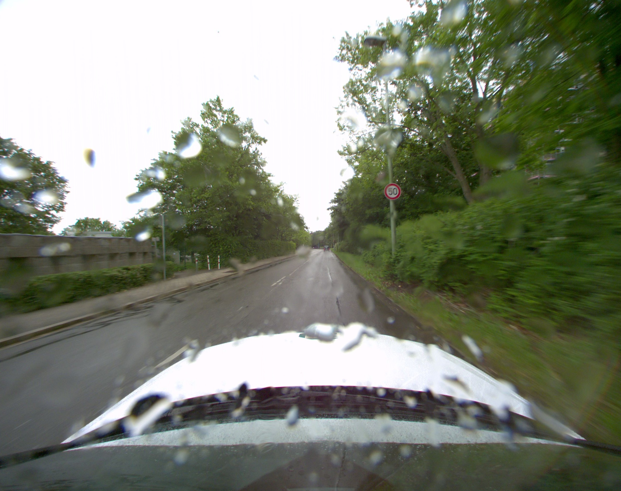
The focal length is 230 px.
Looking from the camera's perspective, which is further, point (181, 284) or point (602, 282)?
point (181, 284)

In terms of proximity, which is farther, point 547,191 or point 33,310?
point 33,310

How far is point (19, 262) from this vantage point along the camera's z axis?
22.0ft

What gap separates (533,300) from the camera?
3304 mm

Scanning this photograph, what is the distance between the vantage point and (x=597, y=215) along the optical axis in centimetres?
262

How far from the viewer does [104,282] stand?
318 inches

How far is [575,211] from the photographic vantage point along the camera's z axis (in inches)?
126

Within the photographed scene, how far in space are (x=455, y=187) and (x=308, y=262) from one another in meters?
12.8

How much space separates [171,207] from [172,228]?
2.79 metres

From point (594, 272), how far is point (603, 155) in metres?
3.27

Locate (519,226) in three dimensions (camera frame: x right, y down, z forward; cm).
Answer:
(327, -27, 371)

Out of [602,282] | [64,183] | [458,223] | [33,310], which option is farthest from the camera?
[64,183]

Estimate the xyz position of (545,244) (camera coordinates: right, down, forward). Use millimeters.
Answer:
(2966, 6, 2990)

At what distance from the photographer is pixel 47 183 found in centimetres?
2304

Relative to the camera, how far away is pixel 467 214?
473cm

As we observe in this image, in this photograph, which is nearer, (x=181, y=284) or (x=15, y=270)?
(x=15, y=270)

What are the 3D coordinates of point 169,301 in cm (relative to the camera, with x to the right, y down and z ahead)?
(-450, 176, 721)

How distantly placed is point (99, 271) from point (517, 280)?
452 inches

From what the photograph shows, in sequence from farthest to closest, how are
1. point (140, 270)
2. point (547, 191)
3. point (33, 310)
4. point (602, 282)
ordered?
point (140, 270) > point (33, 310) > point (547, 191) > point (602, 282)

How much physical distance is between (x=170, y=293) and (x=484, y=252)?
941cm

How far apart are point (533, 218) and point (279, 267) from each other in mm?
15045

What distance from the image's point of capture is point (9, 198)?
894 inches

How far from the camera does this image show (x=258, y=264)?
20881 mm
